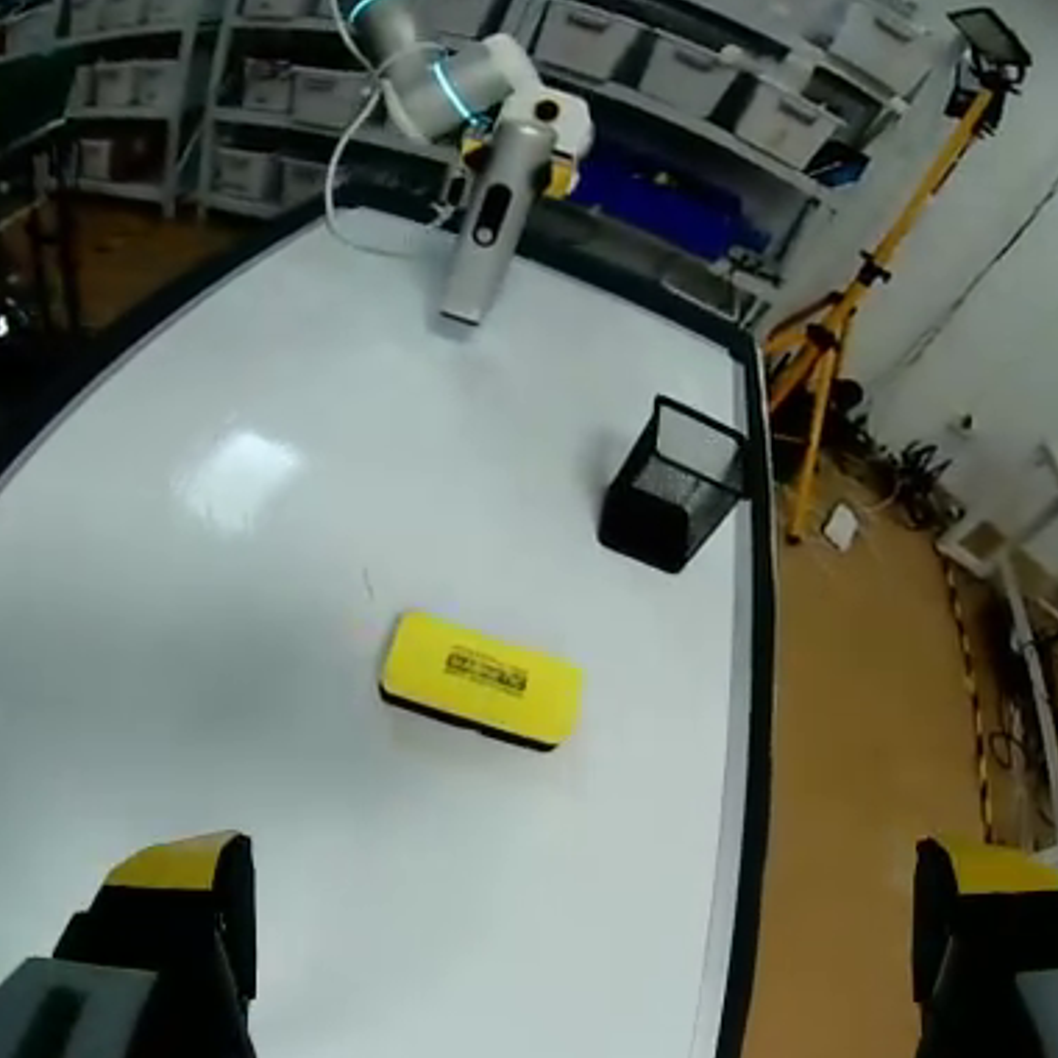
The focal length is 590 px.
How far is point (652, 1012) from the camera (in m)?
0.26
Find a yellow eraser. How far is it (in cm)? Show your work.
Position in the image: (449, 675)
Opposite edges: (391, 653), (578, 715)
Apparent size = √((578 − 391)² + (715 − 653)²) = 197 px
Physical size ≈ 11.0 cm
Distance from the camera = focal length × physical size ÷ apparent size = 590 × 11.0 ÷ 197 = 32.9 cm
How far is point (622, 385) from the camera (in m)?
0.58
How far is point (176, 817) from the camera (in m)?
0.23
